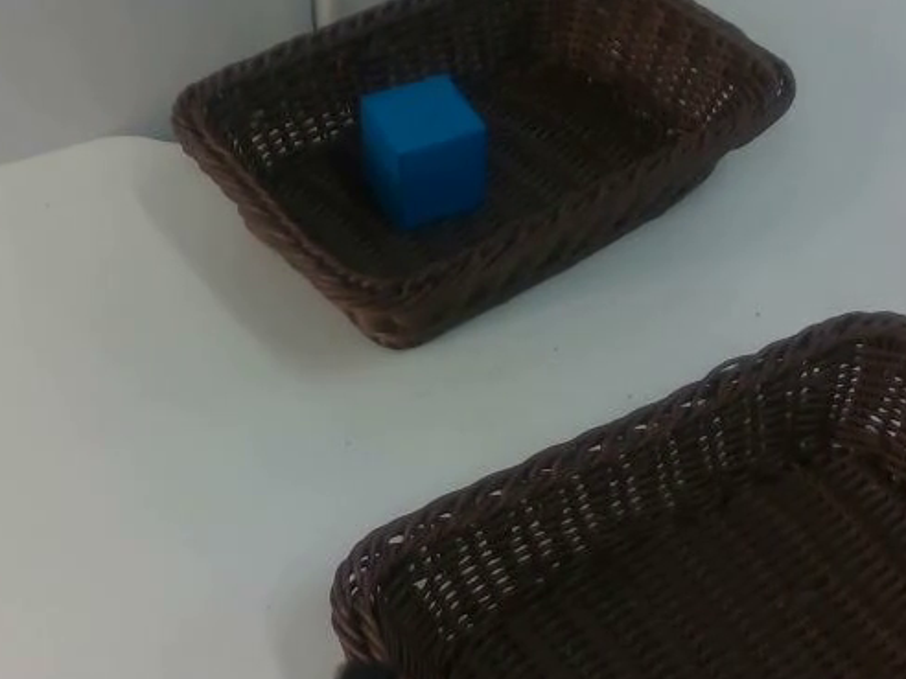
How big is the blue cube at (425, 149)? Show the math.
Physical size ≈ 6.9 cm
Edge pixels: (408, 86), (443, 217)
Apparent size = √((443 − 408)² + (217 − 86)²) = 136 px
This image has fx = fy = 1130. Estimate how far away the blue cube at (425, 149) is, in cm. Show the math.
Distance = focal length × physical size / apparent size = 1130 × 6.9 / 136 = 57.3 cm
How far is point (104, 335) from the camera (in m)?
0.572
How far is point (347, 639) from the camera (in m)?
0.403
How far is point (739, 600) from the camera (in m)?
0.473
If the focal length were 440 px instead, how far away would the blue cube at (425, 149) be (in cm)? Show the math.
Distance = focal length × physical size / apparent size = 440 × 6.9 / 136 = 22.3 cm
